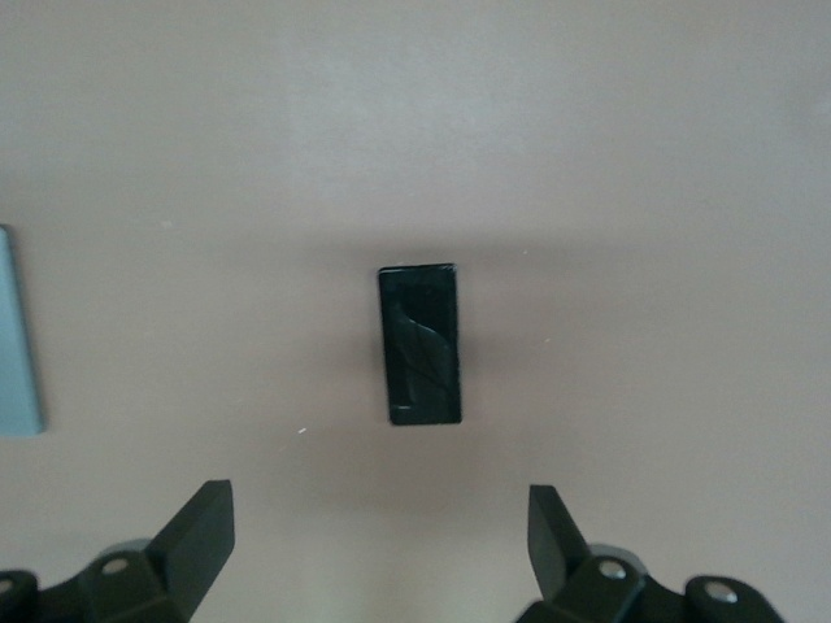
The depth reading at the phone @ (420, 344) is 467 mm.
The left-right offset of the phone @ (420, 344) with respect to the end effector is 15 mm to the right.
